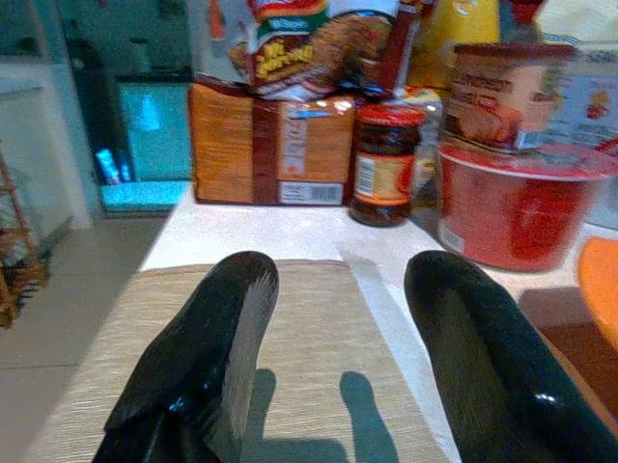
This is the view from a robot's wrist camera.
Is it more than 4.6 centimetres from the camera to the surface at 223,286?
yes
